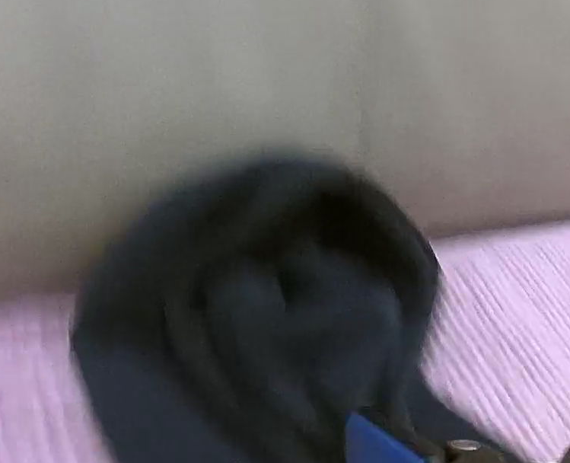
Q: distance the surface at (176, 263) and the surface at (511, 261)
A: 34.0 cm
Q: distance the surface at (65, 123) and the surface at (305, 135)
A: 13.1 cm
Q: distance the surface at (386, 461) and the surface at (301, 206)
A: 18.9 cm
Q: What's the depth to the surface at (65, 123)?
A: 23.9 cm
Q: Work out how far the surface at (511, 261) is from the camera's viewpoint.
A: 49.5 cm
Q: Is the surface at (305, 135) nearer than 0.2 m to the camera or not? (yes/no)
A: no
